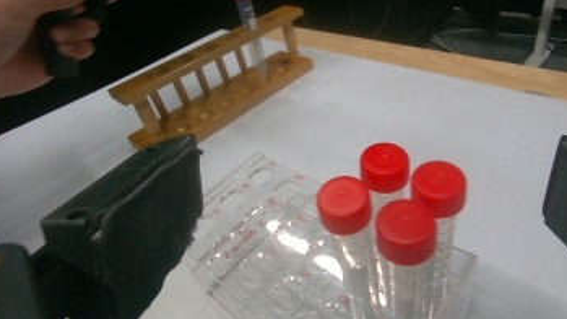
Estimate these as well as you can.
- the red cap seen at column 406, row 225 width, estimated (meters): 0.019
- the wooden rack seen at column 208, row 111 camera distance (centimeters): 41.5
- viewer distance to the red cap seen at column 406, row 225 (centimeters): 11.9
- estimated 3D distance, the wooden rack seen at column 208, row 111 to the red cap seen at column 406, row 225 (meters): 0.348
